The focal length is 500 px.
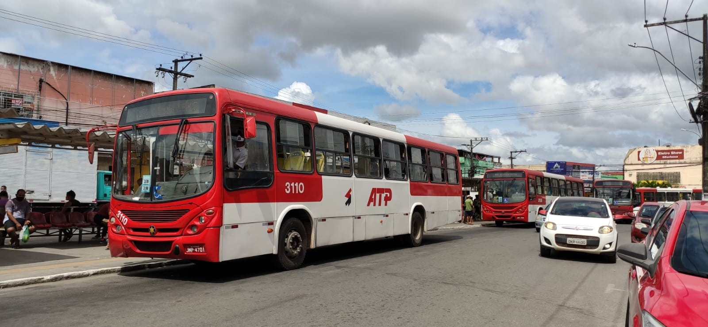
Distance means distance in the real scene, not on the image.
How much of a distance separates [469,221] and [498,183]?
4.58 meters

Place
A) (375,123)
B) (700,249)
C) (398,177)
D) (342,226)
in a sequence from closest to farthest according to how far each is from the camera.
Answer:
(700,249), (342,226), (398,177), (375,123)

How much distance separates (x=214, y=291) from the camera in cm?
742

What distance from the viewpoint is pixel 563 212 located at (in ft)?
41.5

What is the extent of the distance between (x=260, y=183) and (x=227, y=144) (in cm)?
106

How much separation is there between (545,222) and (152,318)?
383 inches

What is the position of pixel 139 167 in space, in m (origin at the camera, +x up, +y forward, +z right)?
(-0.07, 8.47, -3.64)

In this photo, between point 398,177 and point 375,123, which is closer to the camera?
point 398,177

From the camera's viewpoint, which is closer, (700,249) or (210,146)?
(700,249)

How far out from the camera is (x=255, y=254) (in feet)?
28.5

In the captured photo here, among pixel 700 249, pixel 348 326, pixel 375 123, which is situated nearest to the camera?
pixel 700 249

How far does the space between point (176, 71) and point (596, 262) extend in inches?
1124

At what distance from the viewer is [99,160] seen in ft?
98.5

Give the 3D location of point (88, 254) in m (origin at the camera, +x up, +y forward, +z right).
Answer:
(-2.10, 11.51, -6.12)

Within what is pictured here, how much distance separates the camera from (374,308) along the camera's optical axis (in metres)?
6.36

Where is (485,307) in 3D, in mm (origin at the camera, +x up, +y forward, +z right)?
(-1897, 6586, 1733)

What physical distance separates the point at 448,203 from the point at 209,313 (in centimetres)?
1216

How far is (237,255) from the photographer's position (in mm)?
8344

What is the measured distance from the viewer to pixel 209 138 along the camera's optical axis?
26.7 ft

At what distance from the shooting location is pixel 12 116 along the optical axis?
9547 mm

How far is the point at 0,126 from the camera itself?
10.6 metres

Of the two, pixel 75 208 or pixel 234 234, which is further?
pixel 75 208

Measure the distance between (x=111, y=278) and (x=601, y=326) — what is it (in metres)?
7.60
